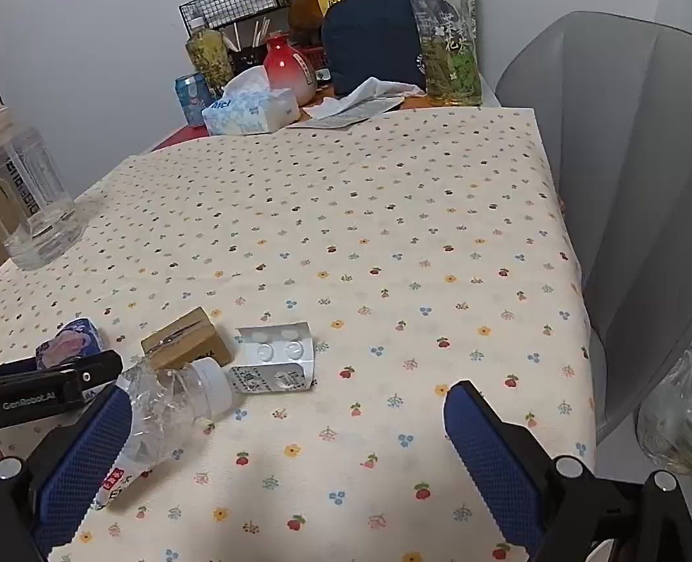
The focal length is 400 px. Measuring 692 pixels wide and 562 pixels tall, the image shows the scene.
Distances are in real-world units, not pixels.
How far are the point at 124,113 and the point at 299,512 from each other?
1.390 meters

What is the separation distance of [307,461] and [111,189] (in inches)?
22.68

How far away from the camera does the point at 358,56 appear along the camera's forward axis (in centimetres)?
59.7

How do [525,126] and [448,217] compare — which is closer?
[448,217]

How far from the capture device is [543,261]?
0.259m

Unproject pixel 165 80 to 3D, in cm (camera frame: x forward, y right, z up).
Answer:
(103.1, -54.1, 62.6)

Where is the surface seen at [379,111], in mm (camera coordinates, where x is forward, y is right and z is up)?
(560, 56, 251)

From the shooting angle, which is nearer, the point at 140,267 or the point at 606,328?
the point at 140,267

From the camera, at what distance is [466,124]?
47.0 cm

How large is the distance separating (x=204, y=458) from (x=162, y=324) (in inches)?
4.85

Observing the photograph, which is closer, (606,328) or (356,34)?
(606,328)

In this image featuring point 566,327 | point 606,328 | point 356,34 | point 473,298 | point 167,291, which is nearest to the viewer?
point 566,327

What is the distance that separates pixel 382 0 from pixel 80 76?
1158 mm

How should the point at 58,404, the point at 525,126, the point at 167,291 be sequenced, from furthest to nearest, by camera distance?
1. the point at 525,126
2. the point at 167,291
3. the point at 58,404

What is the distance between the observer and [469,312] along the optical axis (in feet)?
0.777

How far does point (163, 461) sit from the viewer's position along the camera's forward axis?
0.184 metres

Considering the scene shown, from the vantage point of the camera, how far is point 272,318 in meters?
0.261

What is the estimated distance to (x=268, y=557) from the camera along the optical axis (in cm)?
14.1

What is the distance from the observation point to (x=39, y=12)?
34.74 inches

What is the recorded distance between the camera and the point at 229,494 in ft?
0.550

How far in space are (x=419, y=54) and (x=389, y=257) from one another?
0.458m

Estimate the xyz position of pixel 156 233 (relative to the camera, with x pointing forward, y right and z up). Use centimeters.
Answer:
(39.0, -20.1, 5.1)

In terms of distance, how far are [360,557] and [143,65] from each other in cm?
133.4
